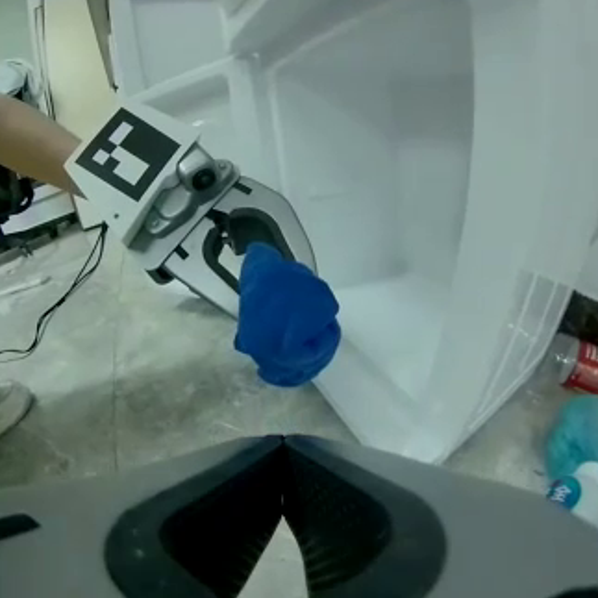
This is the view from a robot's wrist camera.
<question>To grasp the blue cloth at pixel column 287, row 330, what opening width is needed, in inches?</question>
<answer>2.3 inches</answer>
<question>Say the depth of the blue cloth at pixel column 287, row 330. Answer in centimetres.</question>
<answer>16.2 centimetres</answer>
